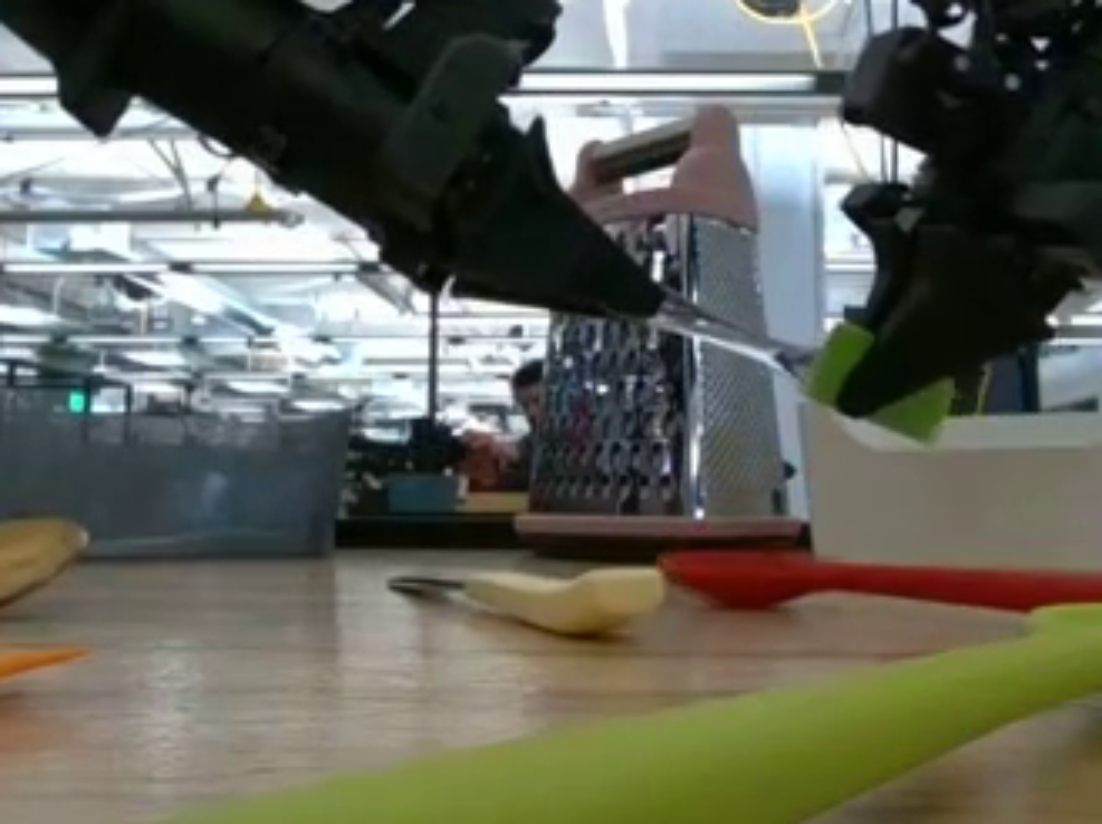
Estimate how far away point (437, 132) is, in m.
0.306
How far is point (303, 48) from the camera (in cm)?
36.7
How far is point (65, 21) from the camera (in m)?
0.384
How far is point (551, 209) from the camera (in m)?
0.379
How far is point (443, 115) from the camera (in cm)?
30.7
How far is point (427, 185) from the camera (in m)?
0.305
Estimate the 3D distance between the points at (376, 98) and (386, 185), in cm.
8.0
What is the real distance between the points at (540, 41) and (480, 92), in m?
0.121
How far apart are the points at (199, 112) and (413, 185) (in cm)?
11.8
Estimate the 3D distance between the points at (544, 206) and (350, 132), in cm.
6.9
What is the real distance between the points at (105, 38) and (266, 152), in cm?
6.5
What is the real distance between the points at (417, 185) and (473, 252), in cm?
5.9
